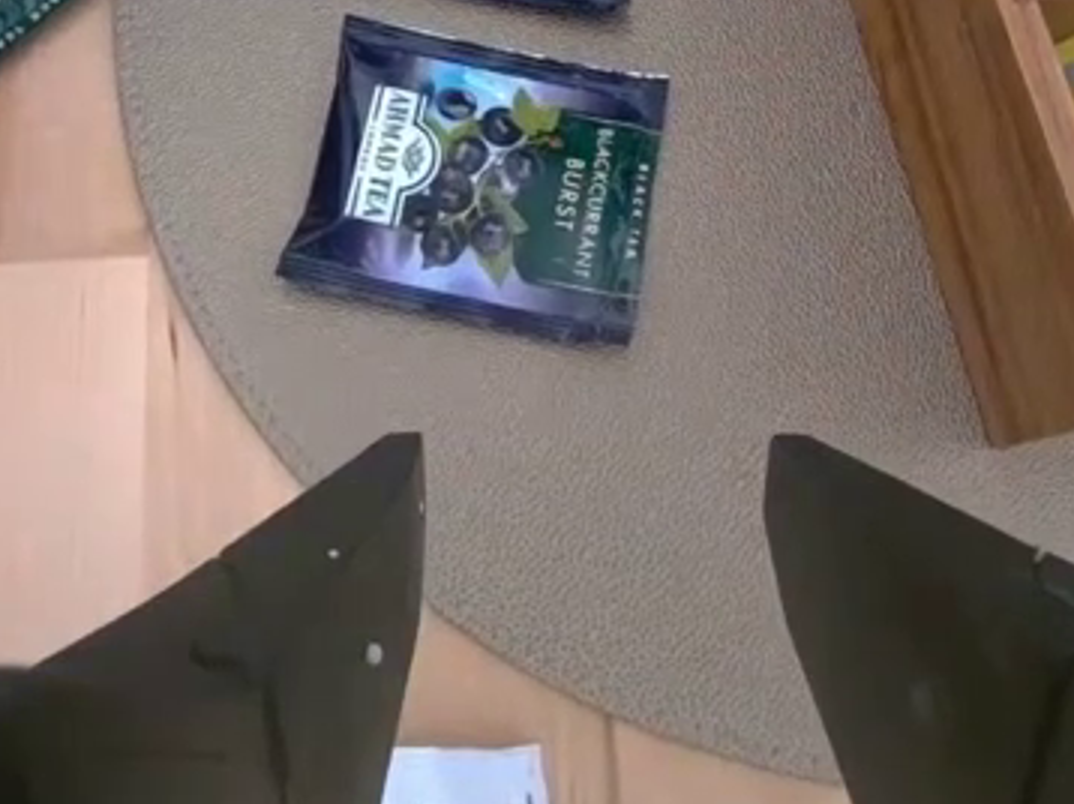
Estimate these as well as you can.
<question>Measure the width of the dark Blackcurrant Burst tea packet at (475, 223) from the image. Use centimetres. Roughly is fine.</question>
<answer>7 cm</answer>
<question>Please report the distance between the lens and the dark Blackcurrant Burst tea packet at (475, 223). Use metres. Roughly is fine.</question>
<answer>0.21 m</answer>
